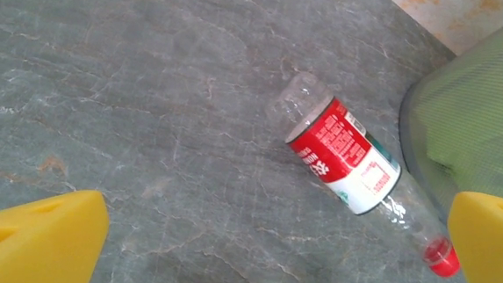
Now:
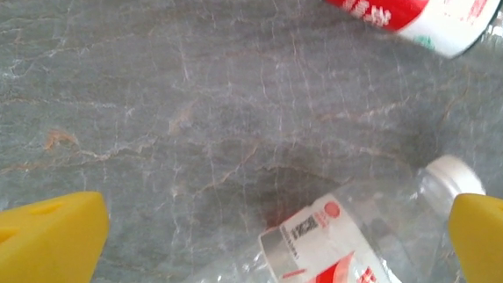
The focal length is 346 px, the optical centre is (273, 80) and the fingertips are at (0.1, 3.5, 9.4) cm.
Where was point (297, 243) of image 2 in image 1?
out of view
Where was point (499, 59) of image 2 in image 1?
[385, 228]
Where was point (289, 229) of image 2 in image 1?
out of view
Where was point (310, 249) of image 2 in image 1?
out of view
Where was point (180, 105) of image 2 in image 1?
[159, 177]
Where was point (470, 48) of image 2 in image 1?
[369, 211]
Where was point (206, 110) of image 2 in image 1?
[177, 188]
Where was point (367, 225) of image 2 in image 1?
out of view
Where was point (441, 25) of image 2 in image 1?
[356, 188]
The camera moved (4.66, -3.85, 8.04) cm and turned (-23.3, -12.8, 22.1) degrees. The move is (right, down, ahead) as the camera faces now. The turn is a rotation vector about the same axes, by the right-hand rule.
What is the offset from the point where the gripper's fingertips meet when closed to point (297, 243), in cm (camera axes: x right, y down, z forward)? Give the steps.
Match in image 1: out of view, so can't triangulate
Depth ≈ 16.8 cm
Right of the camera = (x - centre x) × depth / focal length = (297 - 273) × 16.8 / 346 = 1.2 cm
Down from the camera = (y - centre y) × depth / focal length = (243 - 80) × 16.8 / 346 = 7.9 cm
From the fingertips = (right, down, depth) - fingertips = (1.2, 7.9, 16.8) - (0.1, 3.5, 9.4) = (1.1, 4.4, 7.4) cm
If I closed now, would that point be between the fingertips? no
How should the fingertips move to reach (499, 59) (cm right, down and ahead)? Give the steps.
Match in image 1: (385, 228)
Lens distortion: small
With the camera's turn undone = (385, 228) rotated by (23.3, 12.8, -22.1) degrees = (492, 20)
Shift in y = 20 - 59 = -39 px
Pixels from centre = 20 - 80 = -60 px
Depth = (focal length × move down - pixels from centre × move ahead) / shift = (346 × (-3.85) - (-60) × 8.04) / (-39) = (-1332.1 - (-482.4)) / (-39) = -849.7 / (-39) = 21.8 cm
Right of the camera ≈ 14.4 cm
Down from the camera ≈ -1.4 cm
From the fingertips = (right, down, depth) - fingertips = (14.4, -1.4, 21.8) - (0.1, 3.5, 9.4) = (14.3, -4.9, 12.4) cm
If I closed now, would that point be between the fingertips? no
